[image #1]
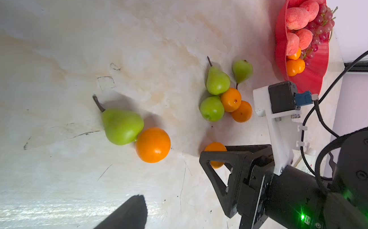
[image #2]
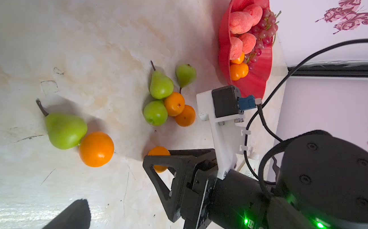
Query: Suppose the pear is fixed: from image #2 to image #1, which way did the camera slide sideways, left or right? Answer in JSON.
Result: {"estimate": "left"}
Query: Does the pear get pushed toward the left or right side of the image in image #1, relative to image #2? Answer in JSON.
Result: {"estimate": "right"}
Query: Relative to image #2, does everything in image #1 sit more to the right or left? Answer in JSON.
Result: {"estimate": "right"}
